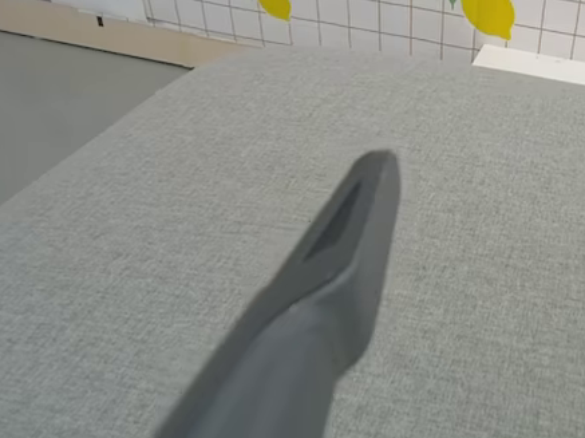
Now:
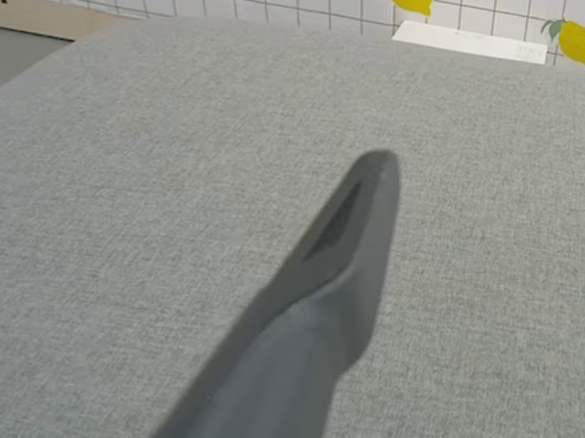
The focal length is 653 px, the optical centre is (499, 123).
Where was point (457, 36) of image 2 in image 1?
[537, 61]
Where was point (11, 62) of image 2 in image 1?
[106, 82]
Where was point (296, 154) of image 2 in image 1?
[426, 192]
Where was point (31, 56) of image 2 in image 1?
[125, 77]
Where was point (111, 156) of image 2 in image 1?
[246, 190]
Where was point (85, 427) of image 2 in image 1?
out of view
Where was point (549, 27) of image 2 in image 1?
out of view
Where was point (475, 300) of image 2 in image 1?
out of view
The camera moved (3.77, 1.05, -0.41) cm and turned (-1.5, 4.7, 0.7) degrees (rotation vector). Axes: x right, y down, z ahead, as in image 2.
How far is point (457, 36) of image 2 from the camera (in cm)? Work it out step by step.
Same point in image 1: (537, 61)
Lens distortion: small
Without the rotation = (537, 61) rotated by (1.5, -4.7, -0.7) degrees = (483, 44)
Shift in x = 483 - 457 = 26 px
Pixels from centre = 483 - 499 = -16 px
Depth = (focal length * move right - pixels from centre * move ahead) / shift = (653 * 3.77 - (-16) * (-0.41)) / 26 = (2461.81 - 6.56) / 26 = 2455.25 / 26 = 94.4 cm
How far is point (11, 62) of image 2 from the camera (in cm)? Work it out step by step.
Same point in image 1: (106, 82)
Lens distortion: too large to triangulate
Depth by eye: about 102.4 cm
